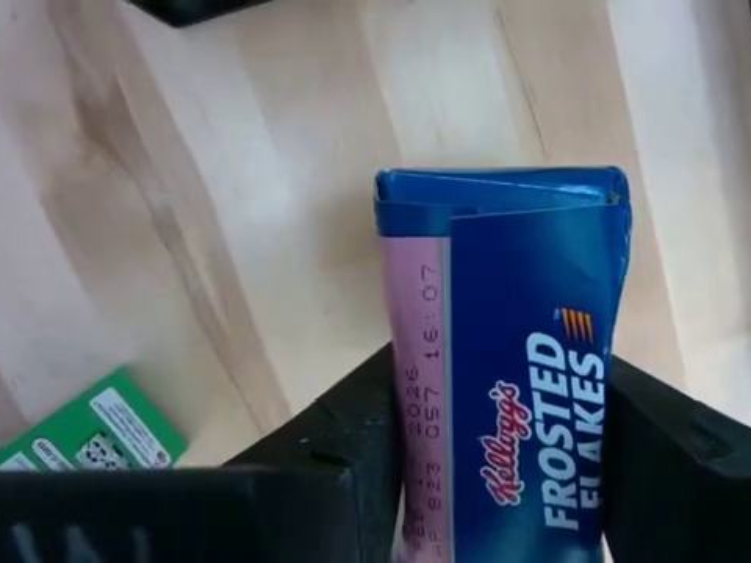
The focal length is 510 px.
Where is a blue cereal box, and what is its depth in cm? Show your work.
Pixel: (506, 352)
Edge pixels: (395, 365), (607, 365)
Apparent span = 607 - 395 = 212 px
Actual span ≈ 3.2 cm
Depth = focal length × actual span / apparent span = 510 × 3.2 / 212 = 7.7 cm
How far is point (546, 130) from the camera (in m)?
0.194
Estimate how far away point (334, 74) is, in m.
0.185
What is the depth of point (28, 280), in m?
0.192
